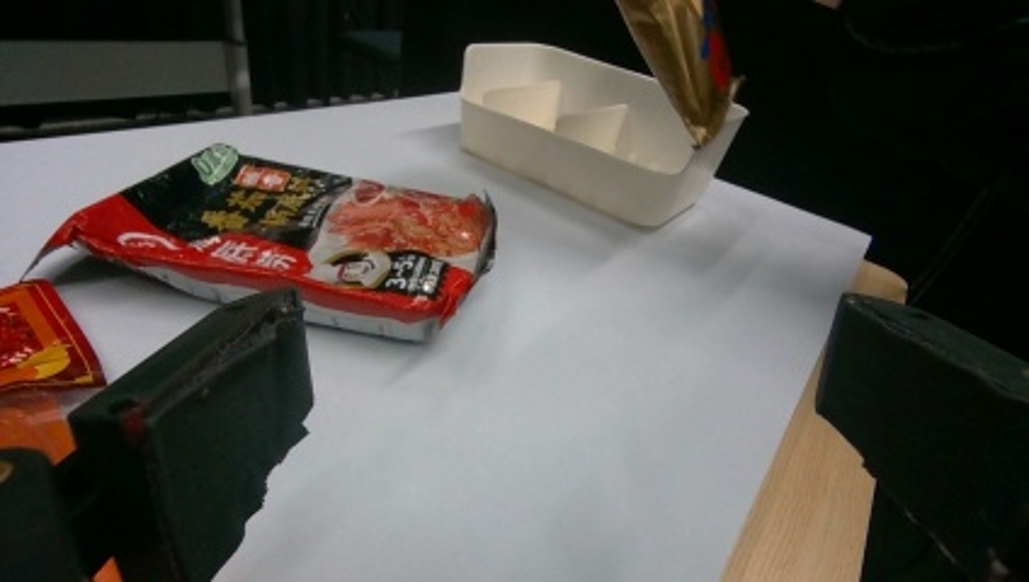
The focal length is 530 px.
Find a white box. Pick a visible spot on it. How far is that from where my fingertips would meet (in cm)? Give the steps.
Where the fingertips would meet: pixel (559, 326), depth ≈ 11.4 cm
White box: pixel (569, 120), depth ≈ 44.8 cm
Ahead = object depth − fingertip depth = 44.8 − 11.4 = 33.4 cm
Right of the fingertips ≈ 3.7 cm
Down from the fingertips ≈ -15.4 cm
Distance = √(ahead² + right² + down²) = √(33.4² + 3.7² + (-15.4)²) = 37.0 cm
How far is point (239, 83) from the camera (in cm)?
167.5
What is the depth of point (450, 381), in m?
0.25
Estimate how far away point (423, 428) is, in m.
0.22
